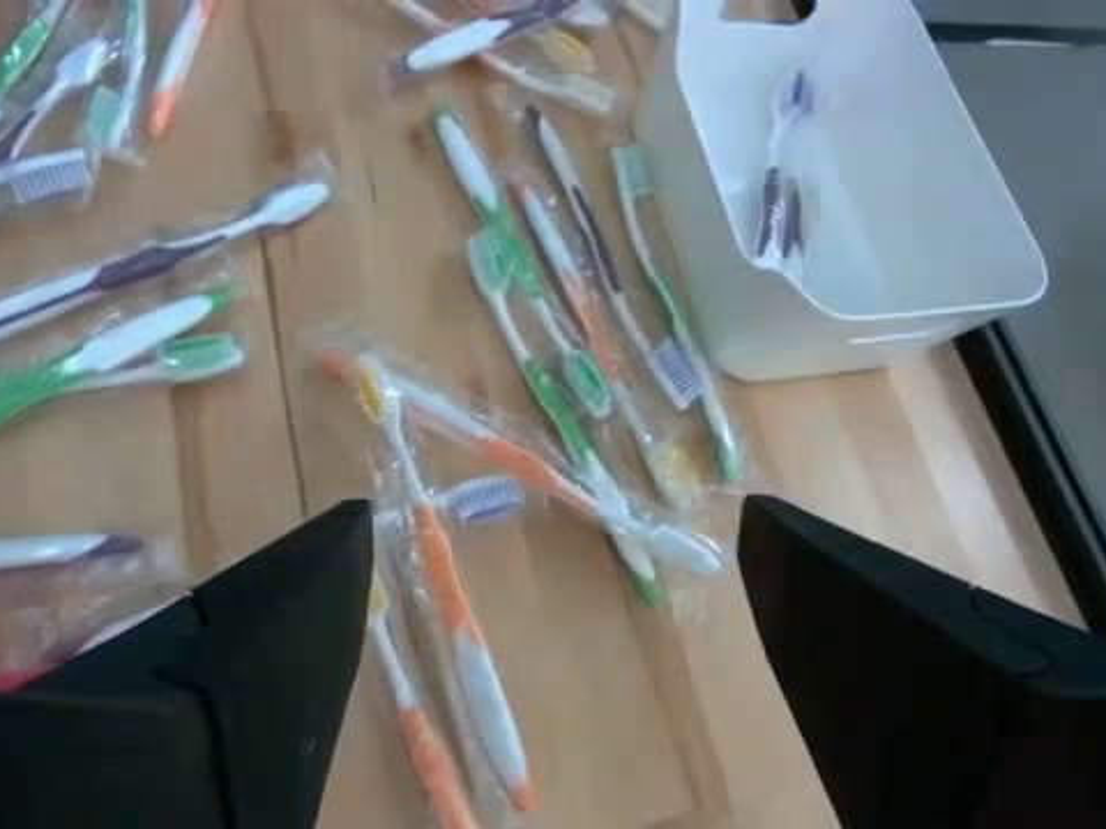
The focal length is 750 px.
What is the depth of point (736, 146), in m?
0.410
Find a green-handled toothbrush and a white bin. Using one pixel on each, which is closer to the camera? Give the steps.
Green-handled toothbrush: pixel (54, 371), depth ≈ 28.3 cm
White bin: pixel (925, 263), depth ≈ 37.8 cm
Compare the depths: 28.3 < 37.8
Closer to the camera: green-handled toothbrush
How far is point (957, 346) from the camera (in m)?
0.410
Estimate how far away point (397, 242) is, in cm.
35.1
